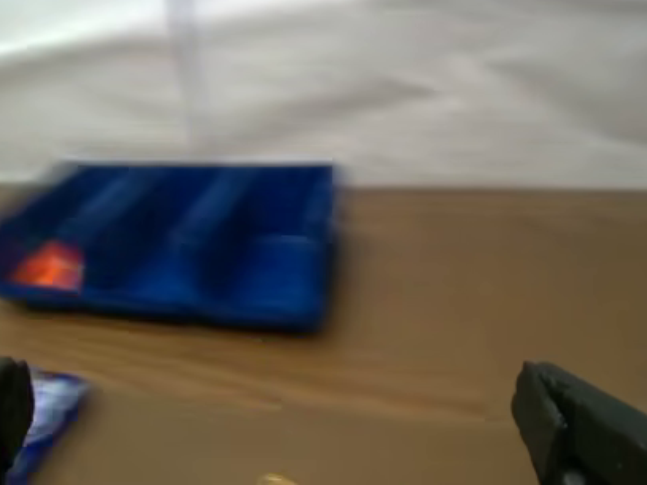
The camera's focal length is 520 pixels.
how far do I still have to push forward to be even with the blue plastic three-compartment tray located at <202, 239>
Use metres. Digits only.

0.262

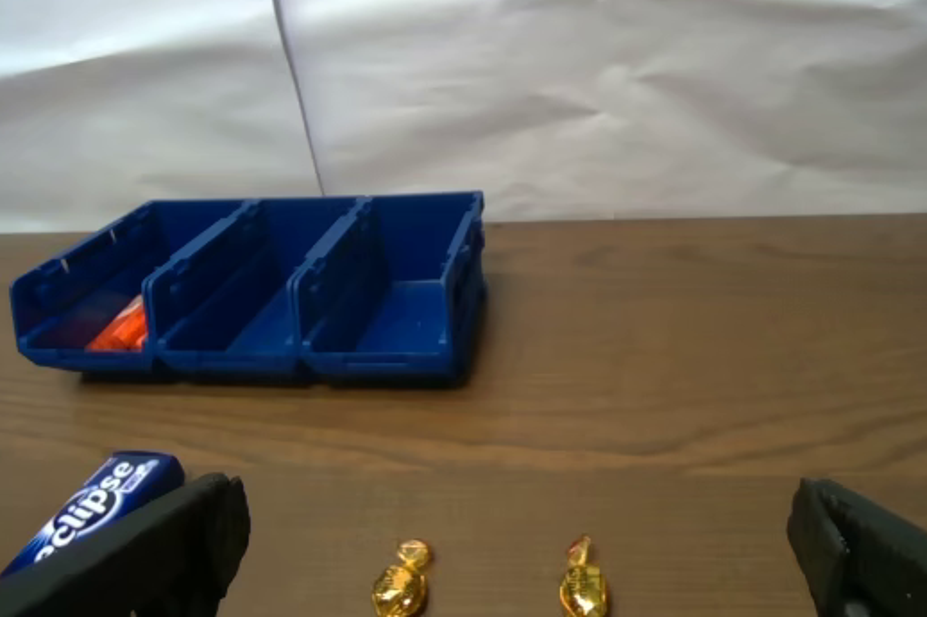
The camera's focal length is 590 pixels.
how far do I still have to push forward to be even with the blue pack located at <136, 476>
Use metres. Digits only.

0.144

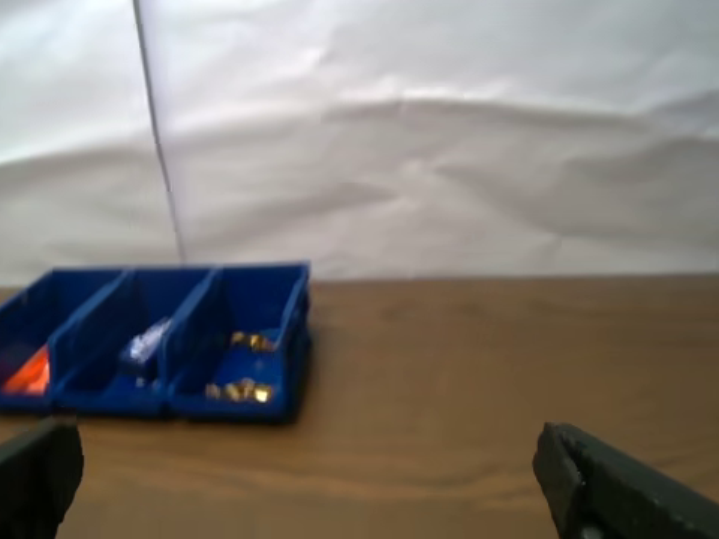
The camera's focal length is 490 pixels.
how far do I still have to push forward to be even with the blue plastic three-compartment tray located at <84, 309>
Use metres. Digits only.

0.298

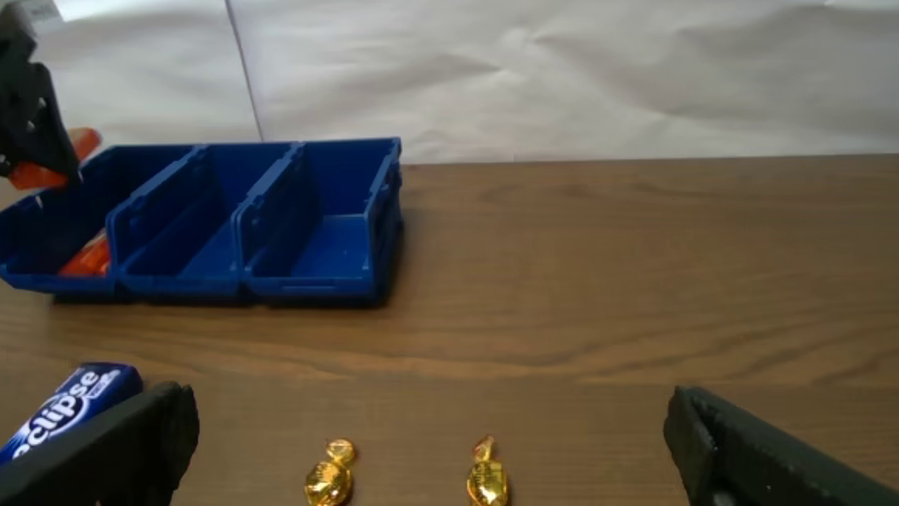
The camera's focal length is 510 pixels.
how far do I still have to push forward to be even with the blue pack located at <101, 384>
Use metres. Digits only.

0.144

